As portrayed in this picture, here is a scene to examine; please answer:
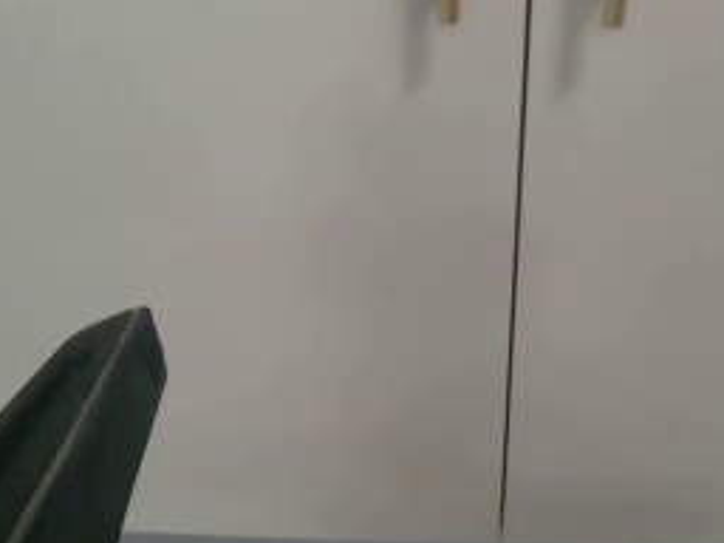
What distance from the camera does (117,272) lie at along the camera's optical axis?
1.684 feet

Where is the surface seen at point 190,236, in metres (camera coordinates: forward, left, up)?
(0.494, 0.087, 0.017)

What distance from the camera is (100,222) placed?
1.629ft

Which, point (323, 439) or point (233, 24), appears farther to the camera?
point (323, 439)

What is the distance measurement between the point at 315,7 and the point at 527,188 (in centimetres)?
12.9

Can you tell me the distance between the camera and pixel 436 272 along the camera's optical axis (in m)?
0.49

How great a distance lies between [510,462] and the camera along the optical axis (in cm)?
56.8

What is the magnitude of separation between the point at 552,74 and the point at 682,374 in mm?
196

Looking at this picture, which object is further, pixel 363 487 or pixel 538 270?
pixel 363 487

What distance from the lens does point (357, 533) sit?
63.3cm

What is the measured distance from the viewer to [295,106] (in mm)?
443

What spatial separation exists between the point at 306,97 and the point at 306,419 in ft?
0.69

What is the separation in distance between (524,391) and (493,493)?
0.326 feet

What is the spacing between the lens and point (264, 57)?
0.43 metres

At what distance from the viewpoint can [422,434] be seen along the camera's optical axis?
56.0 centimetres

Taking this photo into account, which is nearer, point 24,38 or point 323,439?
point 24,38

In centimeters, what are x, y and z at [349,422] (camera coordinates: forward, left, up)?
(56.1, 0.7, -9.2)

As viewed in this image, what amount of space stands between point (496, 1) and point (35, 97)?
0.720ft

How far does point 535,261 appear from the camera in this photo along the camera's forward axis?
18.79 inches

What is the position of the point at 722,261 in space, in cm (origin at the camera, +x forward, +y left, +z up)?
(46.5, -18.5, 0.6)

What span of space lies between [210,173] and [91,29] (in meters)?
0.08
